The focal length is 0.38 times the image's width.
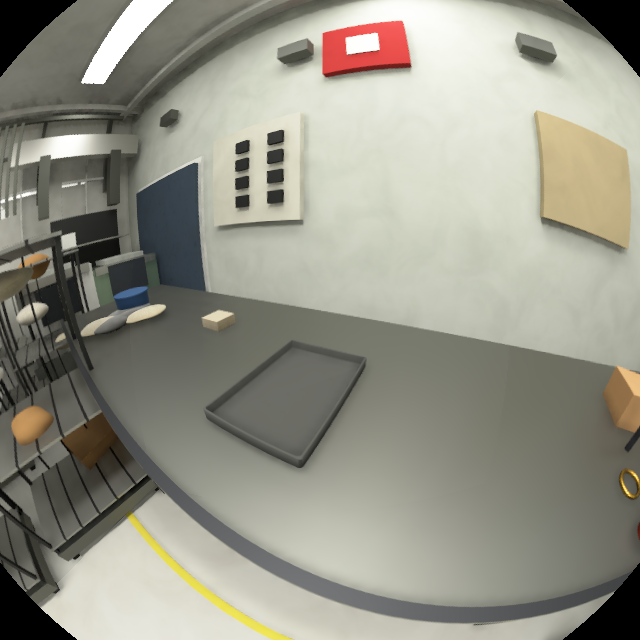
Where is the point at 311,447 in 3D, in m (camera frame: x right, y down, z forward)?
(-0.018, 0.273, 0.469)

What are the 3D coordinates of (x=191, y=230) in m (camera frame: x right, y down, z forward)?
(-1.463, -1.019, 2.359)

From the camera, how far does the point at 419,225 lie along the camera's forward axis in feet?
4.889

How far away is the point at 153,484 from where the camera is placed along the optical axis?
0.958m

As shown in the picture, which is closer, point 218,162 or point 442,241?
point 442,241

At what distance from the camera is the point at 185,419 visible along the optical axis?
21.74 inches

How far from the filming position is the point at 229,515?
327 mm

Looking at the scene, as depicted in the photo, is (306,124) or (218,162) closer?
(306,124)

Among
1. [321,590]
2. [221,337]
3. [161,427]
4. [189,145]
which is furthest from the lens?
[189,145]

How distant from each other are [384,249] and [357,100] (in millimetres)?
1224

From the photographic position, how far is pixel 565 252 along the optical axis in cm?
101.8

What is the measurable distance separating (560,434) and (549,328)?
4.430 ft

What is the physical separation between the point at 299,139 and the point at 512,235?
67.99 inches

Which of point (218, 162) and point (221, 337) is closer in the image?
point (221, 337)

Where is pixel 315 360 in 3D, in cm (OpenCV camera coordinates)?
(-1.6, 14.2, 84.0)

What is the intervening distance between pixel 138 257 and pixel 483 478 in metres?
3.708

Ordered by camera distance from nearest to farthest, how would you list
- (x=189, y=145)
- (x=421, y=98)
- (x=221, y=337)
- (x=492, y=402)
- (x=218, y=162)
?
(x=492, y=402) → (x=221, y=337) → (x=421, y=98) → (x=218, y=162) → (x=189, y=145)

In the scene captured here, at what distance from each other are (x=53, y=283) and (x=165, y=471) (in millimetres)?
2935

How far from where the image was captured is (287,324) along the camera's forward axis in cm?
114.7

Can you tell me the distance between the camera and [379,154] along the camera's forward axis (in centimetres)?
140.9

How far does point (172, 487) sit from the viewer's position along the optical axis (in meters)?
0.334

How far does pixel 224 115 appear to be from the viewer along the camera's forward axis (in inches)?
69.28

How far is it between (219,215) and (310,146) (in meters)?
1.143
